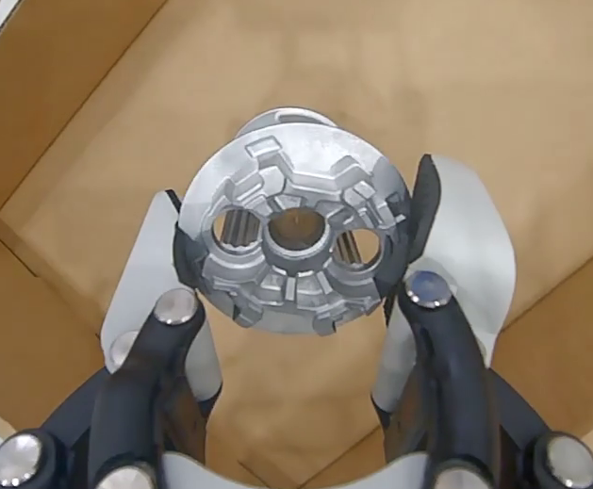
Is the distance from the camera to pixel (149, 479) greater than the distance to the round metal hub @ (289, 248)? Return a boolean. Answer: false
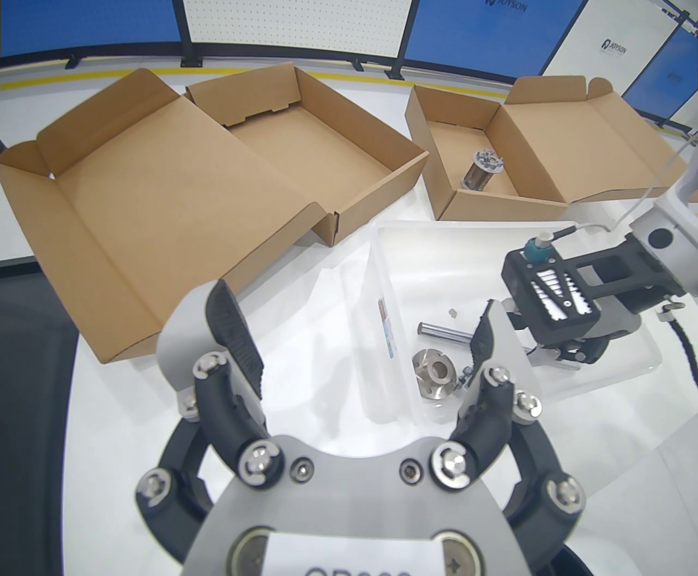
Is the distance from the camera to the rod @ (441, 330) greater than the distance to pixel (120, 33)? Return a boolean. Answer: false
